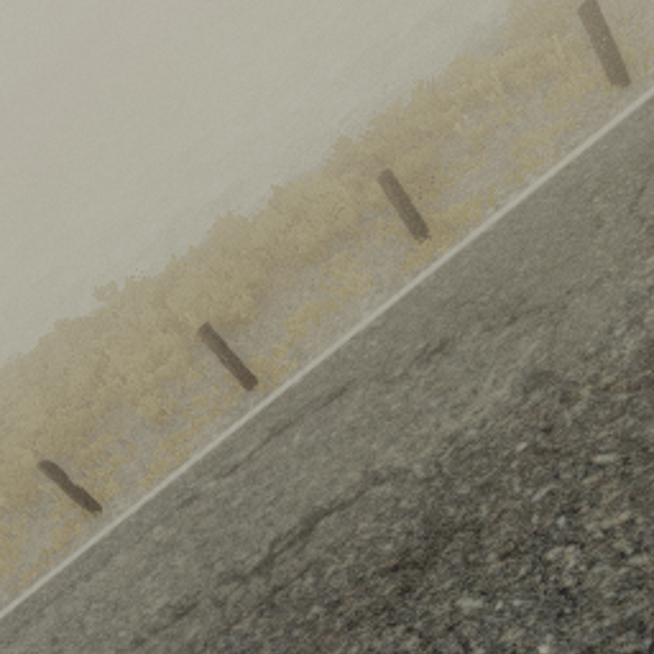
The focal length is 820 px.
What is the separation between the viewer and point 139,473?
10000 mm

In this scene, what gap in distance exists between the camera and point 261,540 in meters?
7.22

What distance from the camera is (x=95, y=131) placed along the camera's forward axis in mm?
34776

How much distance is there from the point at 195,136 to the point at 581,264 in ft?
55.4

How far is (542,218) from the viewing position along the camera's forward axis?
8792mm

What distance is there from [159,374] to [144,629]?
195 inches

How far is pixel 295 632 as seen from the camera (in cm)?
612

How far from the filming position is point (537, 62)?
11.9 meters

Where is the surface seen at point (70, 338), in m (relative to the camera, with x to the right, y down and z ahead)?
(-4.80, 0.20, 14.79)

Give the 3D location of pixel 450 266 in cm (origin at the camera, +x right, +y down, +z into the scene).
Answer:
(118, -55, 913)

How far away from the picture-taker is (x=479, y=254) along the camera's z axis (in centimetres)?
900

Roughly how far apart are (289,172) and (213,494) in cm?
868

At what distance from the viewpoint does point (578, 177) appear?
902cm

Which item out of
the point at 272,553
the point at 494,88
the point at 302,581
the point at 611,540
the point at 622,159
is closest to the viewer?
the point at 611,540

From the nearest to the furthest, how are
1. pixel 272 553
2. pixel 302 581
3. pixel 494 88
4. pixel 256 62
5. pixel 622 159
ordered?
pixel 302 581 → pixel 272 553 → pixel 622 159 → pixel 494 88 → pixel 256 62

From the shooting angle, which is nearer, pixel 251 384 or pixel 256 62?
pixel 251 384

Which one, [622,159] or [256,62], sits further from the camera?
[256,62]

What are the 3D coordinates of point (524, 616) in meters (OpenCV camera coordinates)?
(1.20, 1.83, 5.25)

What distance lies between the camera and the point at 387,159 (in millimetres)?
12548

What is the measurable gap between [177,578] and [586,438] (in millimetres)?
3782

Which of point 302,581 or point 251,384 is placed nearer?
point 302,581
